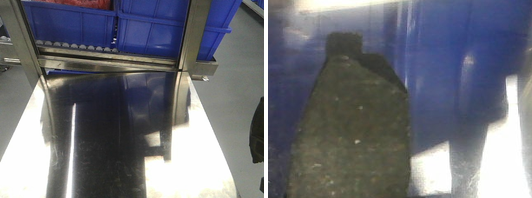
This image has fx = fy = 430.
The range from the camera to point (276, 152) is 366 mm.
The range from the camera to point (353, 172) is 119 mm.
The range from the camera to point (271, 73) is 443 mm.
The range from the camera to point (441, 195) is 370 mm.
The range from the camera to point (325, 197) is 120 mm.
